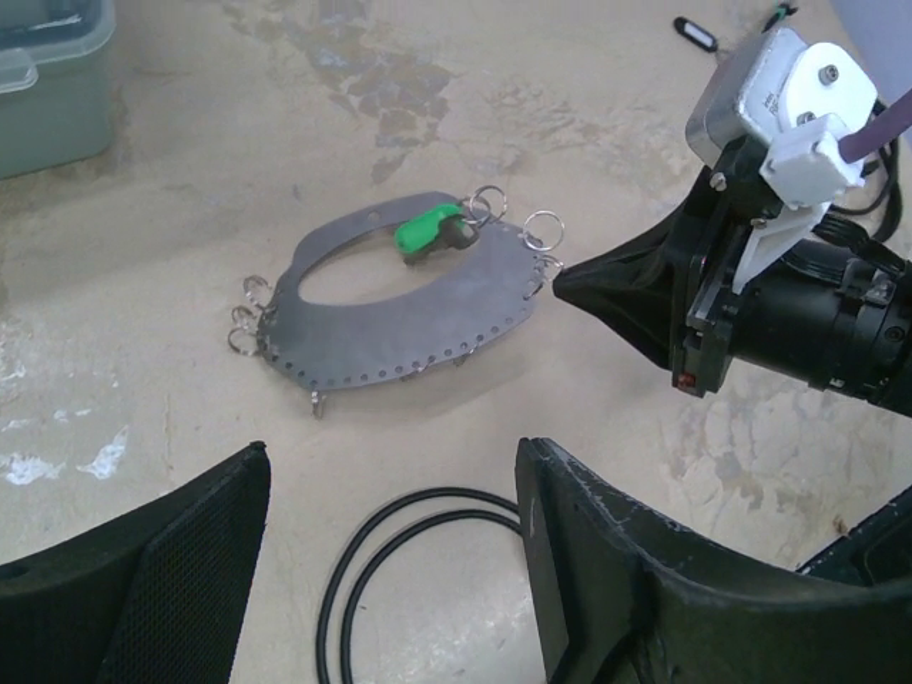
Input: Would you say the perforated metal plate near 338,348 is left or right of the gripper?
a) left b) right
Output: a) left
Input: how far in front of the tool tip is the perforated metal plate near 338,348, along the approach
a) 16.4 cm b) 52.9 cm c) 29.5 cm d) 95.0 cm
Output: a) 16.4 cm
